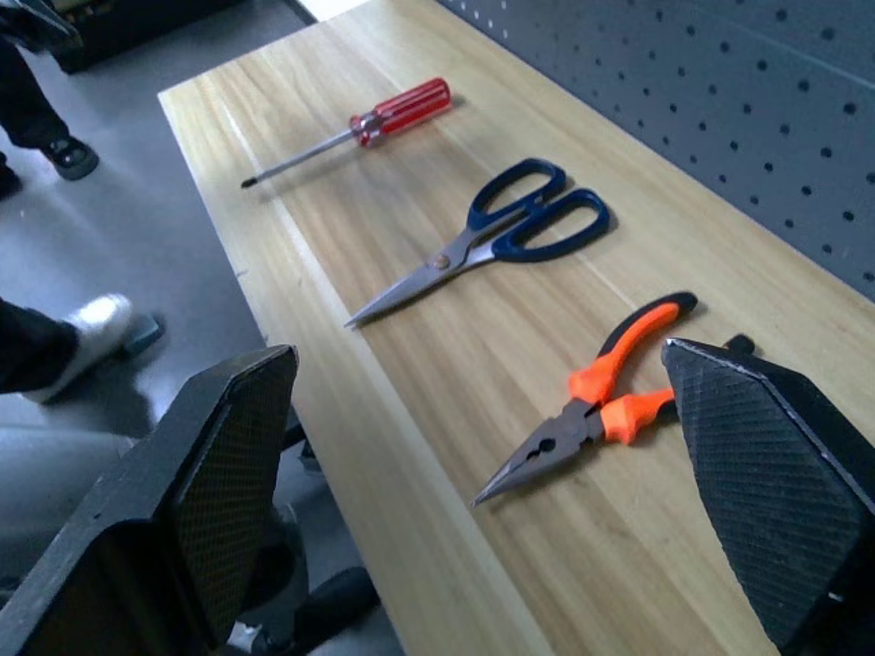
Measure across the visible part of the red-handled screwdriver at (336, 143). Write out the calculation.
Physical size ≈ 18.1 cm
Edges: (245, 188), (448, 89)
Apparent size = √((448 - 245)² + (188 - 89)²) = 226 px
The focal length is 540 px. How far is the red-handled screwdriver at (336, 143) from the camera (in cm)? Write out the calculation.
Depth = focal length · physical size / apparent size = 540 · 18.1 / 226 = 43.2 cm
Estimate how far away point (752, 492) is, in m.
0.077
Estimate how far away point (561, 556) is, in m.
0.233
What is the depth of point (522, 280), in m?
0.324
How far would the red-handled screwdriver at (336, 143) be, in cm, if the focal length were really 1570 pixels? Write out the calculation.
Depth = focal length · physical size / apparent size = 1570 · 18.1 / 226 = 125.7 cm
